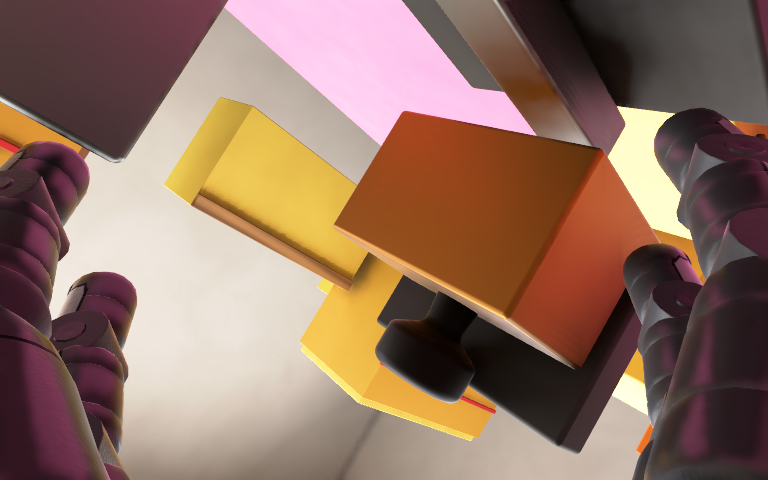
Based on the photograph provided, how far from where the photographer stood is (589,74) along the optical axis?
185 mm

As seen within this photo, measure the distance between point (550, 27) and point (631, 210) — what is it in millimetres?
62

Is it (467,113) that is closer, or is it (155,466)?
(467,113)

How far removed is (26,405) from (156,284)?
7.511 ft

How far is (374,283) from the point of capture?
1392 mm

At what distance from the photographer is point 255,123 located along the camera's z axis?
43.80 inches

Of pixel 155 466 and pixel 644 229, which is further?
pixel 155 466

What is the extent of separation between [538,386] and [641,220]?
66 millimetres

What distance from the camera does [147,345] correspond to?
2217mm

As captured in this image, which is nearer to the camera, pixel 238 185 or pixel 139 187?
pixel 238 185

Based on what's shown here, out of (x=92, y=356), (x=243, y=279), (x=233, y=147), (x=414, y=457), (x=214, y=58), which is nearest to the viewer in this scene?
(x=92, y=356)

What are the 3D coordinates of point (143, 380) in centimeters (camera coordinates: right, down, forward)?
(-101.2, 59.1, 225.3)

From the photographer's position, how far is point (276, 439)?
9.219ft

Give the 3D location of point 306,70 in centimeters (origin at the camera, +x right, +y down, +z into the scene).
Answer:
(-9.6, -21.0, 66.2)

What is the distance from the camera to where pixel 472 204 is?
0.549 ft

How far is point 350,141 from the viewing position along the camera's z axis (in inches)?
99.46

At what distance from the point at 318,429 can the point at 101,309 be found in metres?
3.046

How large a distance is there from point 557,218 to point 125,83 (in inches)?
4.28

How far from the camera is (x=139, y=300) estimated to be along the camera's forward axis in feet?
7.017

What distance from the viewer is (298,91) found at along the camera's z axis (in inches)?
89.99

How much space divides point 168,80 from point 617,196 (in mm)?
126

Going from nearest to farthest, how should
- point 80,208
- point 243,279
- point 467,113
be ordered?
point 467,113
point 80,208
point 243,279

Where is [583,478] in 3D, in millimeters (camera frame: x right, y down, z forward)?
(891, 1065, 2390)
